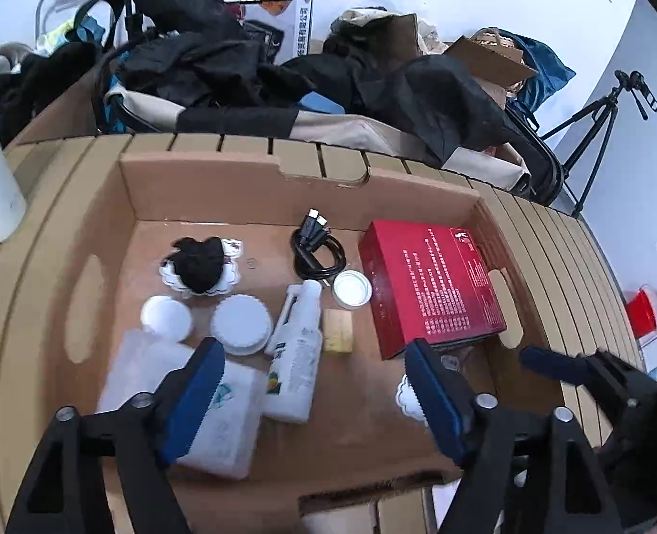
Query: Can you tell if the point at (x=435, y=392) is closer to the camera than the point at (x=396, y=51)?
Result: yes
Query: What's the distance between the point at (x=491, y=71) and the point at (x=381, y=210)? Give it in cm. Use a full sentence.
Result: The point at (x=491, y=71) and the point at (x=381, y=210) sit about 45.5 centimeters from each other.
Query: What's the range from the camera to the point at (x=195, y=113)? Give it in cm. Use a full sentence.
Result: Judging by eye, the point at (x=195, y=113) is 32.5 centimeters from the camera.
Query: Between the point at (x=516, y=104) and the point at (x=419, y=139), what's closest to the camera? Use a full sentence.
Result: Of the point at (x=516, y=104) and the point at (x=419, y=139), the shallower in depth is the point at (x=419, y=139).
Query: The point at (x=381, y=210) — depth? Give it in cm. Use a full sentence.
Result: The point at (x=381, y=210) is at a depth of 24.2 centimeters.
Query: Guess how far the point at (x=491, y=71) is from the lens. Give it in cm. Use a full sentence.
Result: From the viewpoint of this photo, the point at (x=491, y=71) is 40.7 centimeters away.
